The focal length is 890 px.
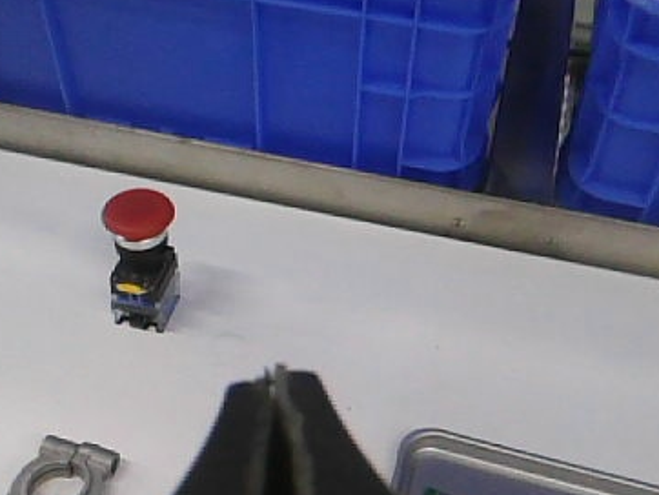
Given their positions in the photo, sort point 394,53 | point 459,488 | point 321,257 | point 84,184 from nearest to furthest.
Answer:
1. point 459,488
2. point 394,53
3. point 321,257
4. point 84,184

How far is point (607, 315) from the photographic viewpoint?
0.538 metres

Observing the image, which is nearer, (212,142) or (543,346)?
(543,346)

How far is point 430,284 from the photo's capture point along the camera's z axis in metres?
0.548

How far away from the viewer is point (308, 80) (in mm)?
535

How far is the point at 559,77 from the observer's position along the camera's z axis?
63.4 cm

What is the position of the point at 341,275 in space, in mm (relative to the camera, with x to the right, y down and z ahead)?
(7, 17, 550)

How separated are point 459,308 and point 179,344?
6.48 inches

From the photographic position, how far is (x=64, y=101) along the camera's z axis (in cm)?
59.7

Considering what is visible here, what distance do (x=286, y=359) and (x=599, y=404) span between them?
165 mm

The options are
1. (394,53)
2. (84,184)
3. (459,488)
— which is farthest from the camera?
(84,184)

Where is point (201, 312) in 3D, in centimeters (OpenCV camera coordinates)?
(-7.5, 3.8, 52.0)

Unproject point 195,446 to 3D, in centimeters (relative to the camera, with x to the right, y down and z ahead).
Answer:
(-6.7, 10.0, 45.2)

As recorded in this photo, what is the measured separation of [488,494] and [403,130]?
0.707ft

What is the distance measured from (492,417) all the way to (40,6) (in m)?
0.356

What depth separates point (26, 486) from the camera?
1.366 feet

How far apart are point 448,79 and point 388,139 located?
6.1cm

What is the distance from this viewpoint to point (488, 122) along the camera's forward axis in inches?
22.24

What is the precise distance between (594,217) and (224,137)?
0.776ft

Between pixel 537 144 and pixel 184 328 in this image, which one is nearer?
pixel 184 328

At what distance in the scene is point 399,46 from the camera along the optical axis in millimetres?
499

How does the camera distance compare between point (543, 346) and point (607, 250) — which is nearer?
point (543, 346)

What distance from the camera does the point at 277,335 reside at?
0.510 m
